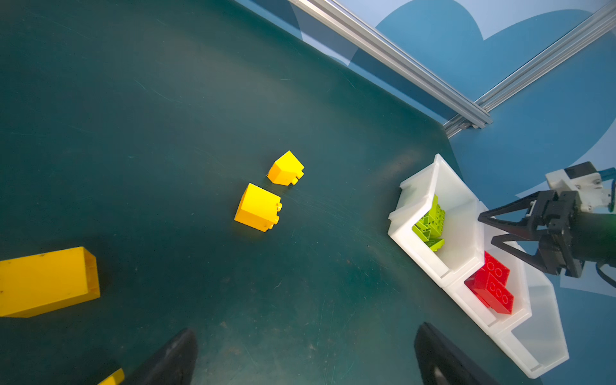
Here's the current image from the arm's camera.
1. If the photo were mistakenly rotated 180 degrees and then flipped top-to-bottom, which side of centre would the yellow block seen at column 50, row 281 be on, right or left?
right
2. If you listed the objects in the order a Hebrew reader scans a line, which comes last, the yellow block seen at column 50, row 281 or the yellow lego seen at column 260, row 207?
the yellow block
